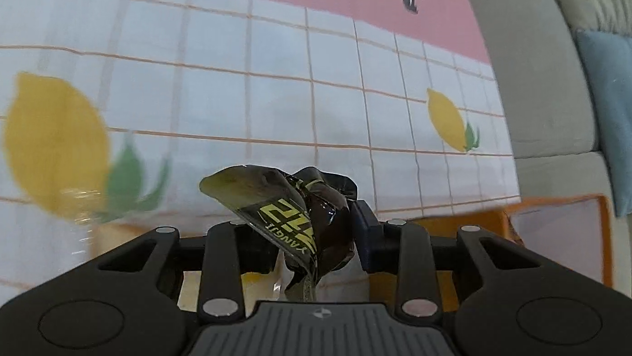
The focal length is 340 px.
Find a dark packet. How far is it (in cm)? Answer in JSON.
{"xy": [301, 220], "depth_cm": 11.5}
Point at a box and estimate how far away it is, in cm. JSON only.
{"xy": [555, 220], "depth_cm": 28.0}
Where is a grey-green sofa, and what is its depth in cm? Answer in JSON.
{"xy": [524, 15], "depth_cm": 51.9}
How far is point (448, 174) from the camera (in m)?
0.293
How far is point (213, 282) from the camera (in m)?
0.067
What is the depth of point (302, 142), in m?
0.232
